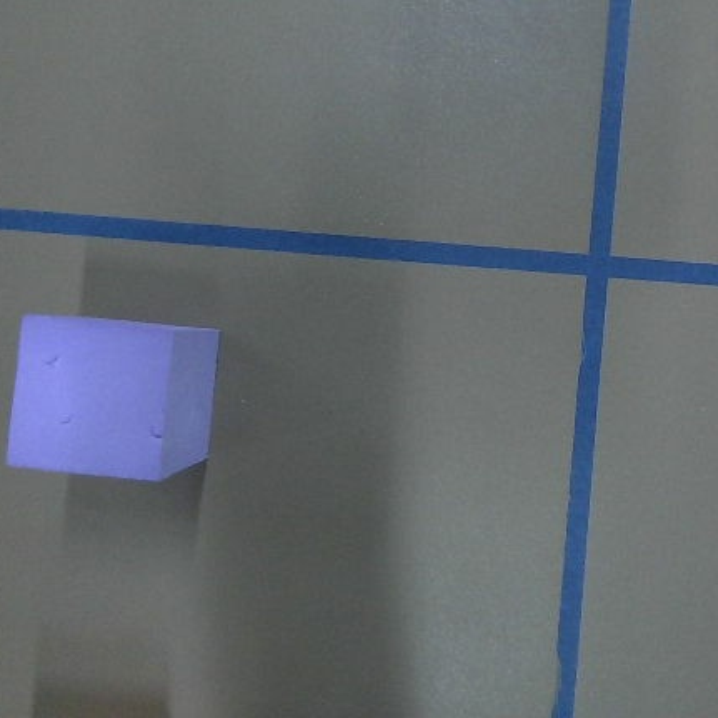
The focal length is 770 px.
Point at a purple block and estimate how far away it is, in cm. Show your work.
Location: (114, 393)
Edges: (15, 388), (211, 407)
Span in pixels = sqrt((211 - 15)^2 + (407 - 388)^2) = 197 px
Physical span: about 7.9 cm
Depth = focal length * physical span / span in pixels = 770 * 7.9 / 197 = 30.9 cm
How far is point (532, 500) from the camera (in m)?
0.355
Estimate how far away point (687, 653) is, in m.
0.352
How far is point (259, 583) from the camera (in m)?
0.356
